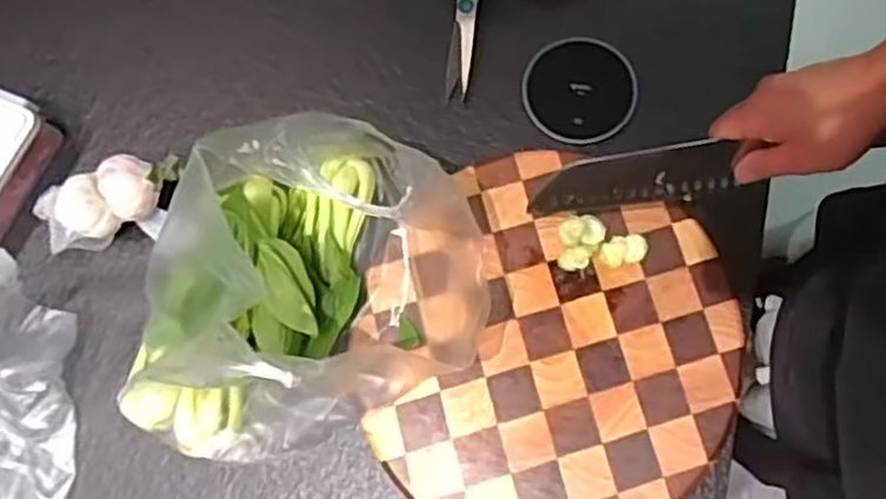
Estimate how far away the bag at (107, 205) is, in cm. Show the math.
Opposite edges: (33, 209), (164, 209)
Actual size ~ 11.4 cm
Size in pixels = 164 - 33 = 131 px
Focal length ~ 780 px
Distance = focal length * actual size / size in pixels = 780 * 11.4 / 131 = 67.9 cm
